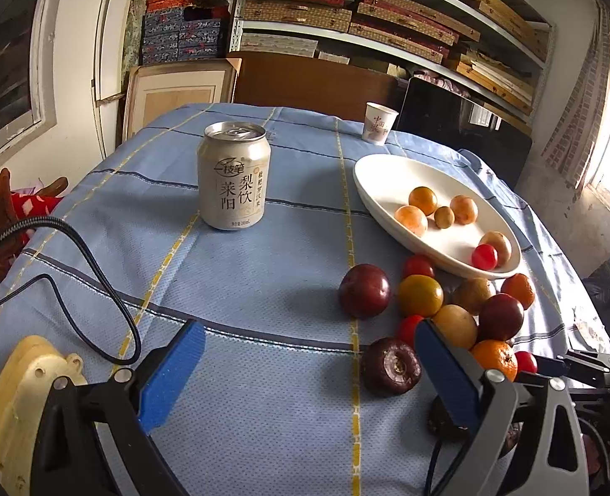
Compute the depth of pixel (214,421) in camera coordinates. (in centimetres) 11.6 centimetres.
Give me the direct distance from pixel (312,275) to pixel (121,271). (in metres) 0.165 metres.
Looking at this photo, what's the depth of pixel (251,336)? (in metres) 0.164 metres.
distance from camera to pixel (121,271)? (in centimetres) 17.5 centimetres.
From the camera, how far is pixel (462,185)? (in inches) 14.6 inches.
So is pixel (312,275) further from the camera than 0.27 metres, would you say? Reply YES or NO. NO.
